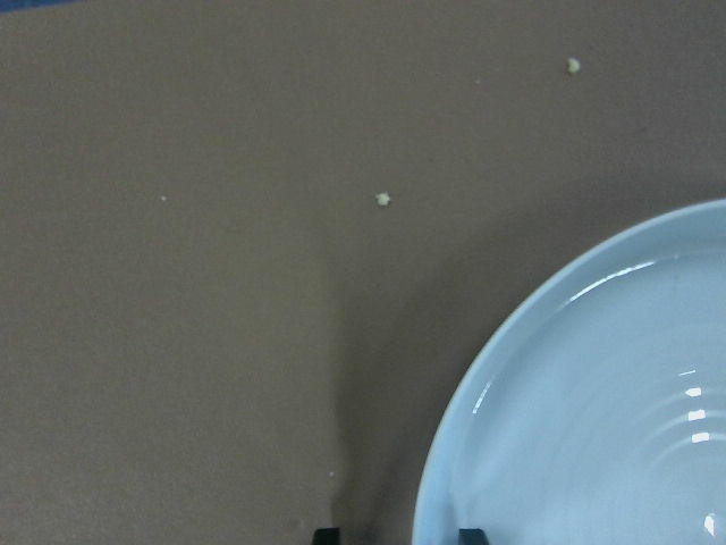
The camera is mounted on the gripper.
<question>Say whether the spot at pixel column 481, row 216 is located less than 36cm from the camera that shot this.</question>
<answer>Yes.</answer>
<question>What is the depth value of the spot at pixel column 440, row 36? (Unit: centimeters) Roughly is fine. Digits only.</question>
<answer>15</answer>
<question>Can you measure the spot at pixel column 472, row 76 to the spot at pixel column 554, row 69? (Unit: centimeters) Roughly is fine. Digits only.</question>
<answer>2</answer>
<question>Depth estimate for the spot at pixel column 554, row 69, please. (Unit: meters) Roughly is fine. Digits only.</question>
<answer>0.15</answer>
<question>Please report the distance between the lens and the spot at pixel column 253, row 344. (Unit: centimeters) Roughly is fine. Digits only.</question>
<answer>15</answer>
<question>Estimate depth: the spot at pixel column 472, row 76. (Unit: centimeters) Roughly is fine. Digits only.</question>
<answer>15</answer>
